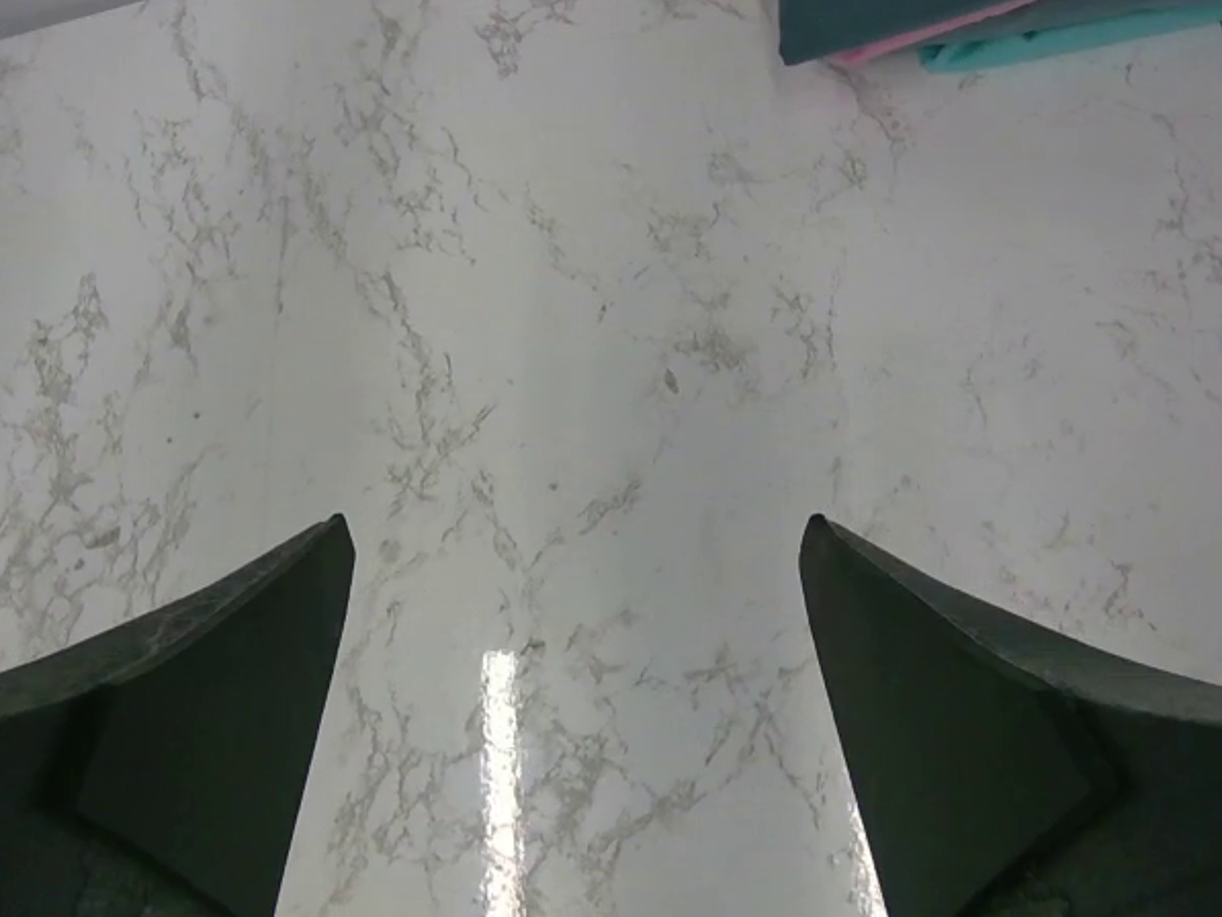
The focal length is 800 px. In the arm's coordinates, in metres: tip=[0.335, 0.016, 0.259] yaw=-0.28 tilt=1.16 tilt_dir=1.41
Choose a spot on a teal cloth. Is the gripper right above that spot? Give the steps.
Teal cloth: at (977, 56)
Spot straight below the gripper: (718, 610)
Error right in the picture ≈ 0.147 m
Error up in the picture ≈ 0.269 m
Picture right, in the arm's axes = (cos(yaw), sin(yaw)) = (cos(-0.28), sin(-0.28)) = (0.961, -0.276)
Picture up, in the arm's axes = (-sin(yaw), cos(yaw)) = (0.276, 0.961)
Move = error right · picture right + error up · picture up = 0.147 · (0.961, -0.276) + 0.269 · (0.276, 0.961) = (0.216, 0.218) m
New position = tip + move = (0.335, 0.016) + (0.216, 0.218) = (0.551, 0.234) m
Length of the move = √(0.216² + 0.218²) = 0.307 m
Lined up (within 0.02 m)? 0.307 ≥ 0.02, so no
